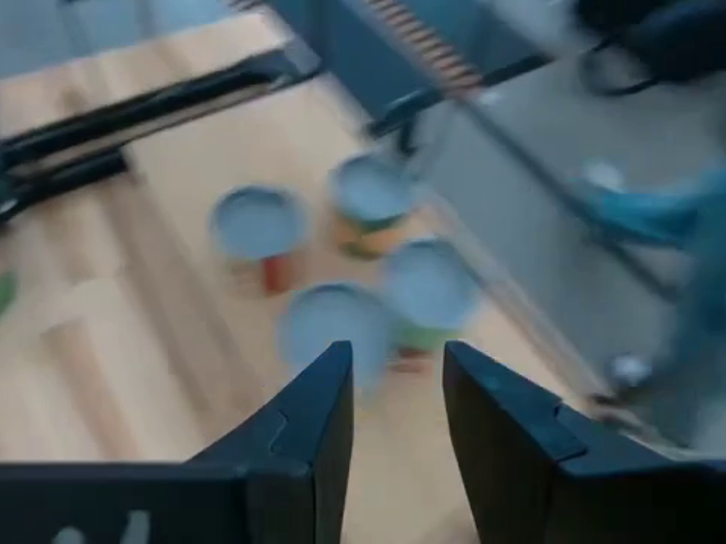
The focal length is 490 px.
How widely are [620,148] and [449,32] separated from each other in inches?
33.97

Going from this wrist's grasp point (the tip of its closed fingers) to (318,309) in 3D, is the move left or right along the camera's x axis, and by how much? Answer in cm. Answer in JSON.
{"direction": "left", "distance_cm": 3.5}

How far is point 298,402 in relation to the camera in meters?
0.07

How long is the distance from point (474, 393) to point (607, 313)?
61.78 inches

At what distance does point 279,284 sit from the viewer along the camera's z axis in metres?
0.37

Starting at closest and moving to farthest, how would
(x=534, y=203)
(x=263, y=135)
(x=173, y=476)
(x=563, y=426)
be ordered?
(x=173, y=476)
(x=563, y=426)
(x=263, y=135)
(x=534, y=203)

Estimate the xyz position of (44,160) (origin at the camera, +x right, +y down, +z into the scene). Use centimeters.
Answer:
(-30.3, -10.6, 46.3)

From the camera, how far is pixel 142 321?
40.3 centimetres

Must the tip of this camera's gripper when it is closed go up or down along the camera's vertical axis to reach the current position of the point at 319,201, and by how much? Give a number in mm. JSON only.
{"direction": "up", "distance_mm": 81}

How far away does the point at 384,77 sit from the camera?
189.9 cm

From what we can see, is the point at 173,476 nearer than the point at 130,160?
Yes

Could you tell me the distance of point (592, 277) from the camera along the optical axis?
5.065 feet

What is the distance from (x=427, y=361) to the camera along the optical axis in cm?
36.3

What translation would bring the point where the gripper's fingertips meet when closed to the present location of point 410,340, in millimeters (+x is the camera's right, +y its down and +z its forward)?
(20, 23, 194)

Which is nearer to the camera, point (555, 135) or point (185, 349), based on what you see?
point (185, 349)

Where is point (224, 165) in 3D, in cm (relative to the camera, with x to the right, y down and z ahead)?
(-12.4, -9.6, 44.1)

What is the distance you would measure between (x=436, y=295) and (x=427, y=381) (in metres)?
0.08

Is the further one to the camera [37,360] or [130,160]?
[130,160]

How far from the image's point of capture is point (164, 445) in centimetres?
35.5

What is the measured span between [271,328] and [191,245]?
0.10 metres

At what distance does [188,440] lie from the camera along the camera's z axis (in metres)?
0.36

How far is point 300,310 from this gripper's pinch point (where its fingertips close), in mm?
182

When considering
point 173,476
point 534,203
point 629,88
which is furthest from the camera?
point 629,88

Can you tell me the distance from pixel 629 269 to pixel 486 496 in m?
1.71

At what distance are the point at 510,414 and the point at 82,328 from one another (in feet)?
1.34

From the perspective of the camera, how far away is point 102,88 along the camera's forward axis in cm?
52.9

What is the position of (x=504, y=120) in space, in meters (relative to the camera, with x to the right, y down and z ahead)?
(0.536, -0.577, 1.878)
